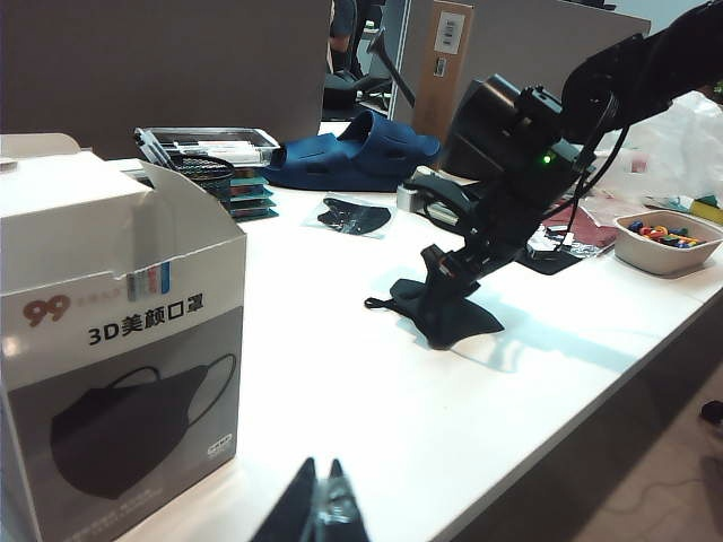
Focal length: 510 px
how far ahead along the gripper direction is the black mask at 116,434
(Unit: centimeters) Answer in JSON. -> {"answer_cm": 12}
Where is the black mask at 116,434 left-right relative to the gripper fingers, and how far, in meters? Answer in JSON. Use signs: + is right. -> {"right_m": -0.12}
